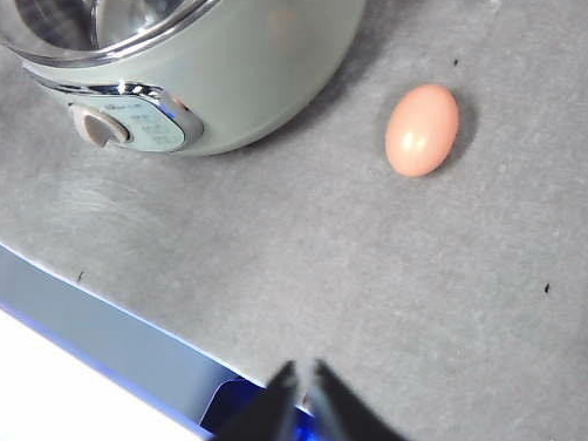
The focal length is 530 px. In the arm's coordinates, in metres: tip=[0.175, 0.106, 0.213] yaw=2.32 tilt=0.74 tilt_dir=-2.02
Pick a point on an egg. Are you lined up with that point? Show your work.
Egg: at (422, 126)
Going straight down, the gripper lands at: (409, 413)
Offset right in the picture: about 0.022 m
Offset up in the picture: about 0.167 m
Picture right, in the arm's axes = (cos(yaw), sin(yaw)) = (cos(2.32), sin(2.32)) = (-0.681, 0.732)
Picture up, in the arm's axes = (-sin(yaw), cos(yaw)) = (-0.732, -0.681)
Move = offset right * picture right + offset up * picture up = 0.022 * (-0.681, 0.732) + 0.167 * (-0.732, -0.681) = (-0.137, -0.098) m
New position = tip + move = (0.175, 0.106) + (-0.137, -0.098) = (0.038, 0.008) m
Length of the move = sqrt((-0.137)^2 + (-0.098)^2) = 0.168 m
Lined up (within 0.02 m)? 0.168 >= 0.02, so no
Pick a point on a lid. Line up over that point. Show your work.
Lid: at (53, 27)
Going straight down, the gripper lands at: (409, 413)
Offset right in the picture: about -0.218 m
Offset up in the picture: about 0.252 m
Picture right, in the arm's axes = (cos(yaw), sin(yaw)) = (cos(2.32), sin(2.32)) = (-0.681, 0.732)
Picture up, in the arm's axes = (-sin(yaw), cos(yaw)) = (-0.732, -0.681)
Move = offset right * picture right + offset up * picture up = -0.218 * (-0.681, 0.732) + 0.252 * (-0.732, -0.681) = (-0.036, -0.331) m
New position = tip + move = (0.175, 0.106) + (-0.036, -0.331) = (0.139, -0.225) m
Length of the move = sqrt((-0.036)^2 + (-0.331)^2) = 0.333 m
Lined up before moving (within 0.02 m)? 0.333 >= 0.02, so no
